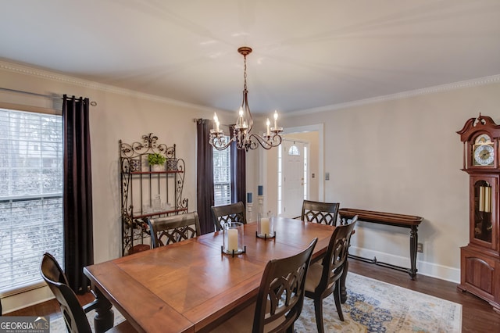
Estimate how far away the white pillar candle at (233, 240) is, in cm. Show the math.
Edges: (231, 228), (232, 252)
True span ~ 18.2 cm
Apparent span = sqrt((232 - 231)**2 + (252 - 228)**2) = 24 px
Focal length ~ 240 px
Distance from the camera = focal length * true span / apparent span = 240 * 18.2 / 24 = 182.0 cm
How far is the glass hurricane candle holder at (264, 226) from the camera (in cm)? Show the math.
Edges: (268, 211), (268, 238)
True span ~ 25.7 cm
Apparent span = 238 - 211 = 27 px
Distance from the camera = focal length * true span / apparent span = 240 * 25.7 / 27 = 228.4 cm
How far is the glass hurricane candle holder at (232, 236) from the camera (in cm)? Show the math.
Edges: (233, 221), (233, 256)
True span ~ 26.4 cm
Apparent span = 256 - 221 = 35 px
Distance from the camera = focal length * true span / apparent span = 240 * 26.4 / 35 = 181.0 cm
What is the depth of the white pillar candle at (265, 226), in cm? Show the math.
Edges: (264, 217), (264, 235)
True span ~ 16.8 cm
Apparent span = 235 - 217 = 18 px
Distance from the camera = focal length * true span / apparent span = 240 * 16.8 / 18 = 224.0 cm
